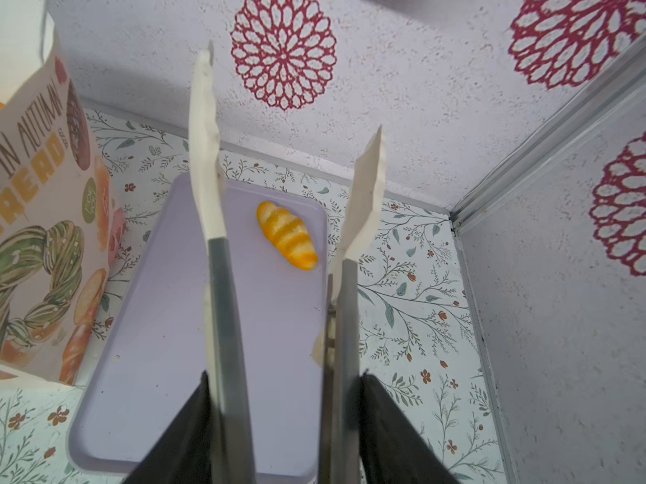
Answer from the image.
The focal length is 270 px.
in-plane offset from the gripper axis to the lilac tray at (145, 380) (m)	left by 0.166 / down by 0.192
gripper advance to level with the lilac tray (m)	0.149
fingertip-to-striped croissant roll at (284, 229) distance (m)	0.333
